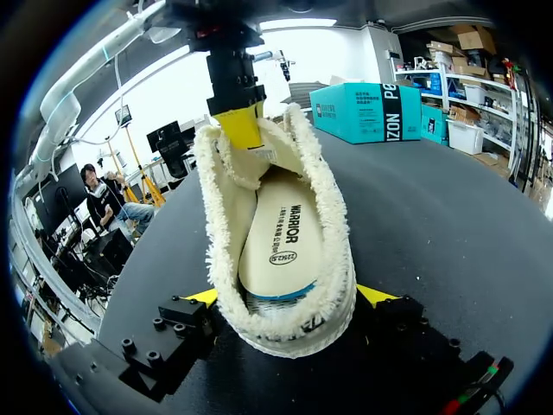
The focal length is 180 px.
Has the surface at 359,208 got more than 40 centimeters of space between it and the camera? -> no
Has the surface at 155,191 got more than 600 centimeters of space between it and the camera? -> no
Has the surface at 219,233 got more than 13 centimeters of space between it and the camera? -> no
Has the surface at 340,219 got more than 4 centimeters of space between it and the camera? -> yes
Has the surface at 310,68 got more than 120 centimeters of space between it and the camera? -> yes
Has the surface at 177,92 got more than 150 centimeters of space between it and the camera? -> yes
